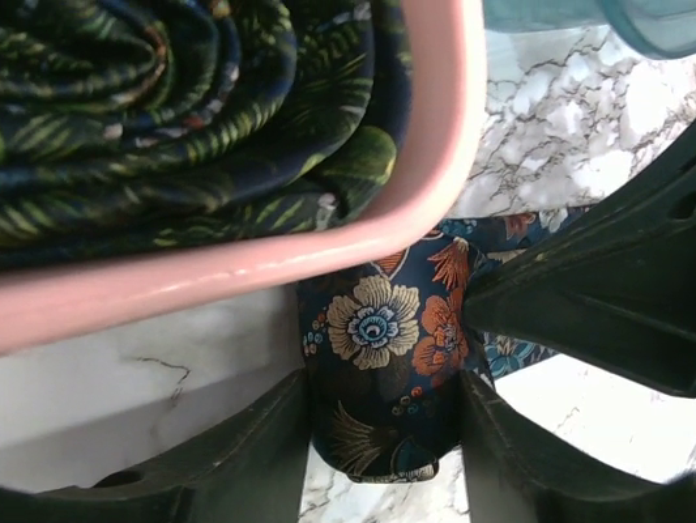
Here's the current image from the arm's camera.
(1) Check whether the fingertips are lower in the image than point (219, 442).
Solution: no
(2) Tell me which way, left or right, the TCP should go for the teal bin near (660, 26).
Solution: right
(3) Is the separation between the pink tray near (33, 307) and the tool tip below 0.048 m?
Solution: no
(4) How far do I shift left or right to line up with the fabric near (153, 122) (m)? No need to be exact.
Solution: left by 0.03 m
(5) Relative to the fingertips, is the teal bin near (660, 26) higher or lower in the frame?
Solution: higher
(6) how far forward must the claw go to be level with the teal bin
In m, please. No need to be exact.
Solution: approx. 0.08 m
